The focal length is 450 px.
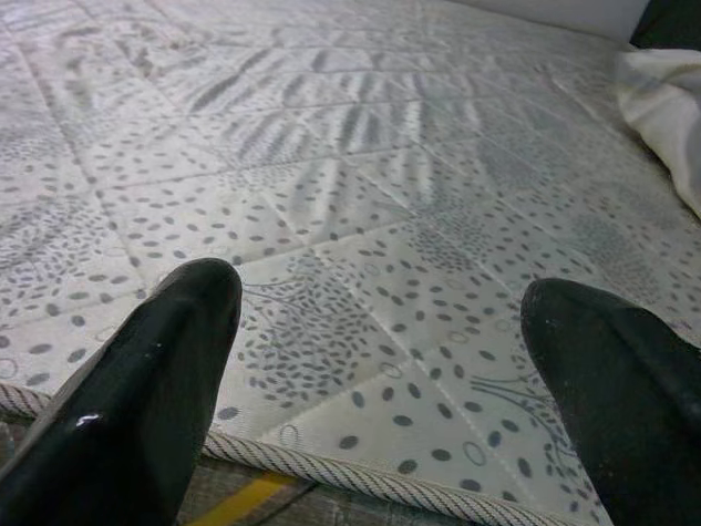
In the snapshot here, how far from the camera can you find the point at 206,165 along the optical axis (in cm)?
35.2

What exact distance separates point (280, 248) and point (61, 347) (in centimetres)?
13.1

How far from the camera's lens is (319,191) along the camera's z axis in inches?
13.87

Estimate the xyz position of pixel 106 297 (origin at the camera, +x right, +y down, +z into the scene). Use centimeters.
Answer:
(-12.6, 1.8, 23.4)

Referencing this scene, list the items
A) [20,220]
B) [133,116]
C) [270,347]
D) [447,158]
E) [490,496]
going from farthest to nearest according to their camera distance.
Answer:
1. [447,158]
2. [133,116]
3. [20,220]
4. [270,347]
5. [490,496]

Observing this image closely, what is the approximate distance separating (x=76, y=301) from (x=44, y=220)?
0.245 ft

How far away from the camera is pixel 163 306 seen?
0.075 metres

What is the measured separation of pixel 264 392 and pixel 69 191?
0.200 meters

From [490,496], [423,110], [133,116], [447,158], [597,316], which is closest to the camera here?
[597,316]

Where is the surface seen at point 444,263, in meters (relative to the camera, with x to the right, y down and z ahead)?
(0.065, 0.000, 0.312)

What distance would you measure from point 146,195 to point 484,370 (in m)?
0.244

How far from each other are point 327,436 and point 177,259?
13.8 cm

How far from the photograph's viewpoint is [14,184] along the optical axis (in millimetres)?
291

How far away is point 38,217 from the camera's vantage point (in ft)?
0.888

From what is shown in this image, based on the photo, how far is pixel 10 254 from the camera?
0.801 ft

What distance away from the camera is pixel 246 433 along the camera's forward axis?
7.62 inches

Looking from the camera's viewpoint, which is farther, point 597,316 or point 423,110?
point 423,110

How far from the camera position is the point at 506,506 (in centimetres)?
19.0

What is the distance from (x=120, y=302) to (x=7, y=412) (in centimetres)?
6.7

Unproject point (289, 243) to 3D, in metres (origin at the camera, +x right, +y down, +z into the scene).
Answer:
(-0.040, -0.013, 0.297)

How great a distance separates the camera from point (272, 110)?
45.5 centimetres

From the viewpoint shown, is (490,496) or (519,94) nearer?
(490,496)

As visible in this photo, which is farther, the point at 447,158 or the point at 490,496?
the point at 447,158
